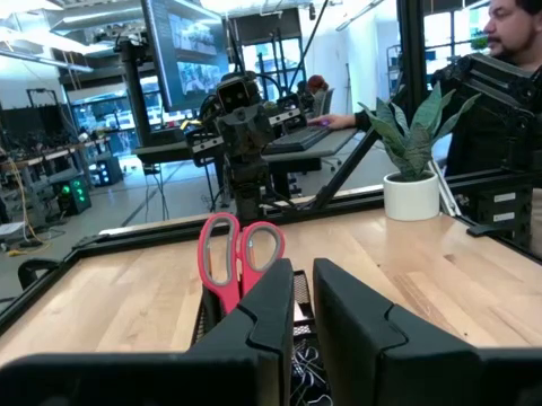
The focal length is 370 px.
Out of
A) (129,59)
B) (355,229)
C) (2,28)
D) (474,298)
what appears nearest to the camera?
(474,298)

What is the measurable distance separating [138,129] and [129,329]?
3.607 ft

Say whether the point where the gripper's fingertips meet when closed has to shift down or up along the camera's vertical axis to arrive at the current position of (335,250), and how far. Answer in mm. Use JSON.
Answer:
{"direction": "down", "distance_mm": 58}

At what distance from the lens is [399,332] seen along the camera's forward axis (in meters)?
0.063

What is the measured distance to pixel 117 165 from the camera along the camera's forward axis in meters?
5.218

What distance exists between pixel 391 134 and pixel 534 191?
0.464 meters

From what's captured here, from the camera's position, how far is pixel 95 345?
441 mm

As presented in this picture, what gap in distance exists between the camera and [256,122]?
0.526m

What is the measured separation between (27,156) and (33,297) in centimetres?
448.2

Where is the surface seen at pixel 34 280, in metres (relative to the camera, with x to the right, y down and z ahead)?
(-0.437, 0.143, 0.662)

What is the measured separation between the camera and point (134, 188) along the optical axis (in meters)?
5.182

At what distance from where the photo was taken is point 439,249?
545 mm

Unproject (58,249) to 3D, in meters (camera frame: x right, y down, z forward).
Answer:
(-2.010, 0.442, 3.394)

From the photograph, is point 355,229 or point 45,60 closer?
point 355,229

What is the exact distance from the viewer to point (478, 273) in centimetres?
46.5

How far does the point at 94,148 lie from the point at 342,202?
5.145 m

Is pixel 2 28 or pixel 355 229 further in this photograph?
pixel 2 28

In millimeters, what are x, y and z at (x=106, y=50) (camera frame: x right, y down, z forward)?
(-2275, -2118, 5012)

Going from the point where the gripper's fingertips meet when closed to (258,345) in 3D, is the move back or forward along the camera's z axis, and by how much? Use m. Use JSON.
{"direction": "back", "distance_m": 0.051}

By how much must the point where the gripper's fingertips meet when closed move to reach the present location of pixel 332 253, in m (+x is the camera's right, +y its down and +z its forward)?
(0.090, 0.060, 0.479)

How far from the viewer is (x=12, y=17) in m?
4.681

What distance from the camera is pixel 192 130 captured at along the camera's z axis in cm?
55.3

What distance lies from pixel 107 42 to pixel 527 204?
5533mm

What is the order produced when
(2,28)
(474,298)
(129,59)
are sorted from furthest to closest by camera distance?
(2,28) > (129,59) > (474,298)

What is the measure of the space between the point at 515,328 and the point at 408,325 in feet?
1.247

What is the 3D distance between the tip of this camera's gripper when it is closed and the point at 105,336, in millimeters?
436
